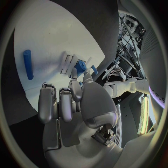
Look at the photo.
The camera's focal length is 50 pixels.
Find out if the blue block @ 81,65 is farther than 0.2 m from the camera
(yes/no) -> no
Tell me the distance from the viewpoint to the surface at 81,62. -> 0.127 m
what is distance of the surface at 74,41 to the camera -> 0.094 m
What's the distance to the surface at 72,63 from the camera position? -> 0.124 m
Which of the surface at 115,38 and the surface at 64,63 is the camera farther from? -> the surface at 115,38
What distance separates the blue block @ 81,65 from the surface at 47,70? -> 0.092 m
